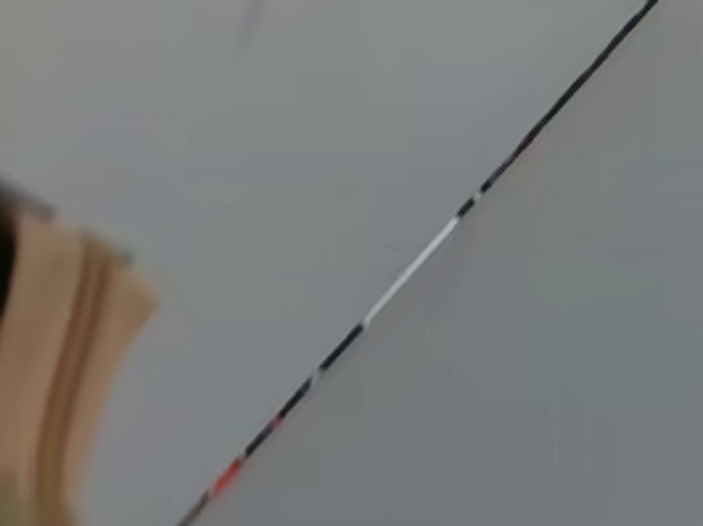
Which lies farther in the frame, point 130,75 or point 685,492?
point 130,75

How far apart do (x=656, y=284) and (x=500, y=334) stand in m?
0.073

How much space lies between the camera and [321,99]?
796mm

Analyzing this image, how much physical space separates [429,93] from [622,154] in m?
0.115

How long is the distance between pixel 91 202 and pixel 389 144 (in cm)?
14.4

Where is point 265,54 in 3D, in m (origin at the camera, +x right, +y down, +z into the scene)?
(-0.041, -0.102, 0.794)

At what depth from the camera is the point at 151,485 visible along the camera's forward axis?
771 mm

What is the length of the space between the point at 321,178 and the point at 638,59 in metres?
0.172

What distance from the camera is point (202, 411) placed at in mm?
775

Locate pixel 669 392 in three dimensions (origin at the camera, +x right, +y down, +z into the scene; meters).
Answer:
(0.135, 0.055, 0.670)

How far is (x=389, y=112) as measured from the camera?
0.786m

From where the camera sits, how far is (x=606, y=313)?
69.3 centimetres

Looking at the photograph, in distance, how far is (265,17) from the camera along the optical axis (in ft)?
2.598

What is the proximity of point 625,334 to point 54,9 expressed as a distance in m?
0.302

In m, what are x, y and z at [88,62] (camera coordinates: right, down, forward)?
(-0.121, -0.094, 0.773)

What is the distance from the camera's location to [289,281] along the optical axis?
0.783 m

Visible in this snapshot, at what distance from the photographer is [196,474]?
2.502 ft

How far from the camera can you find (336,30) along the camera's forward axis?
0.796m

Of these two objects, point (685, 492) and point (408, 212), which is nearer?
point (685, 492)
